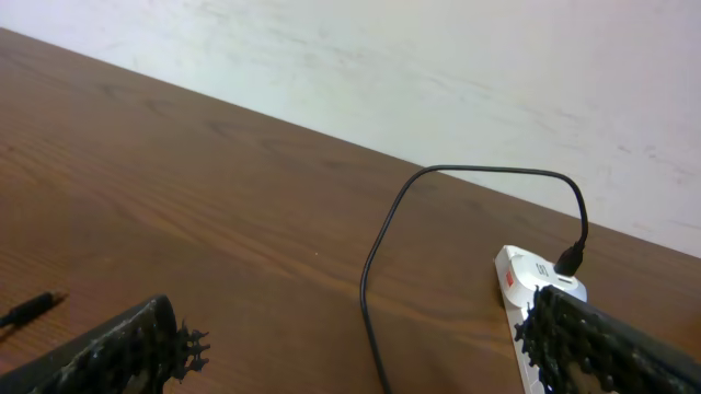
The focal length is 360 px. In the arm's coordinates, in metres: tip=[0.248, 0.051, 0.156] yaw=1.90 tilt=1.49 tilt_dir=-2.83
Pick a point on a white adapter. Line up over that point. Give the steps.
White adapter: at (527, 273)
Spot straight below the gripper: below the picture
Offset right in the picture ≈ 0.194 m
Offset up in the picture ≈ 0.187 m
Picture right, in the arm's axes = (cos(yaw), sin(yaw)) = (cos(1.90), sin(1.90)) = (-0.323, 0.946)
Picture up, in the arm's axes = (-sin(yaw), cos(yaw)) = (-0.946, -0.323)
Move = offset right × picture right + offset up × picture up = 0.194 × (-0.323, 0.946) + 0.187 × (-0.946, -0.323) = (-0.240, 0.123) m
Goal = tip + move = (0.248, 0.051) + (-0.240, 0.123) = (0.008, 0.174) m
Distance to move = √((-0.240)² + 0.123²) = 0.270 m
Lined up before the move (within 0.02 m)? 0.270 ≥ 0.02, so no
